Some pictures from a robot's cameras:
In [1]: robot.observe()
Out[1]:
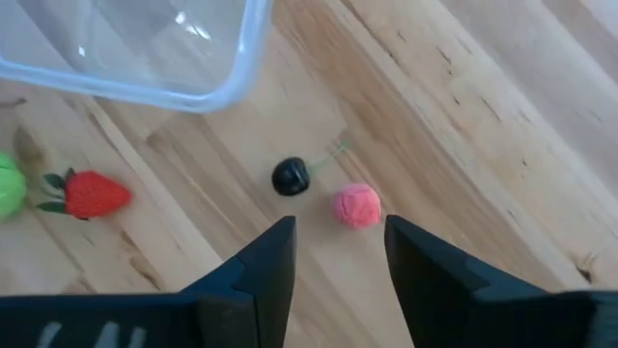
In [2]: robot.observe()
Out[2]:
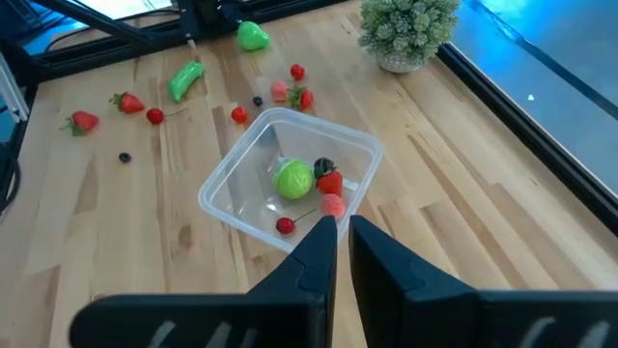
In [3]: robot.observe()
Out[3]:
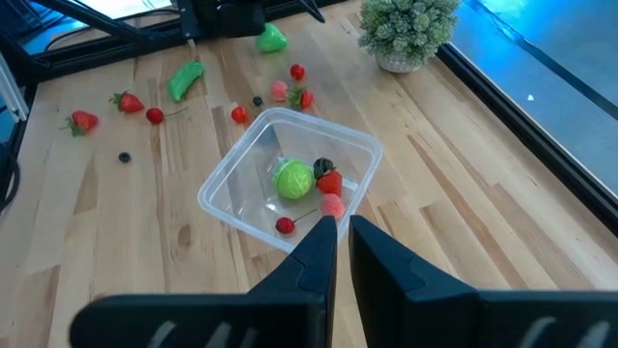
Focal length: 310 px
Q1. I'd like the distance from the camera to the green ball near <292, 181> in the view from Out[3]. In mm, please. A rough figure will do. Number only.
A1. 388

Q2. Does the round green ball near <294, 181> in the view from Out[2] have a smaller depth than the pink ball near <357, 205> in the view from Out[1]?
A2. no

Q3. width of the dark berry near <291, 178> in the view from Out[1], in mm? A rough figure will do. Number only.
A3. 25

